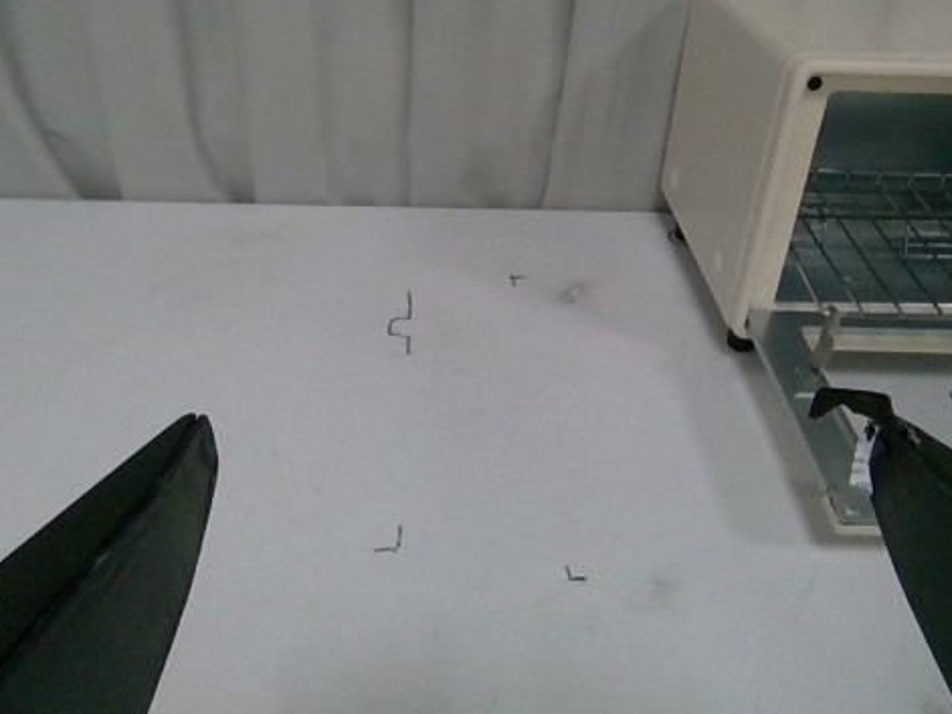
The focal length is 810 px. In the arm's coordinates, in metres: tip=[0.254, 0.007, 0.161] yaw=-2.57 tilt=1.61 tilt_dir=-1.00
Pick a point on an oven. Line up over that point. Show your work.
Oven: pixel (758, 138)
Where the gripper would land: below the picture
Error right in the picture ~ 0.164 m
Error up in the picture ~ 0.339 m
Picture right, in the arm's axes = (cos(yaw), sin(yaw)) = (cos(-2.57), sin(-2.57)) = (-0.841, -0.541)
Picture up, in the arm's axes = (-sin(yaw), cos(yaw)) = (0.541, -0.841)
Move = error right * picture right + error up * picture up = 0.164 * (-0.841, -0.541) + 0.339 * (0.541, -0.841) = (0.045, -0.374) m
Goal = tip + move = (0.254, 0.007) + (0.045, -0.374) = (0.299, -0.367) m
Length of the move = sqrt(0.045**2 + (-0.374)**2) = 0.377 m
Lined up before the move (within 0.02 m)? 0.377 >= 0.02, so no
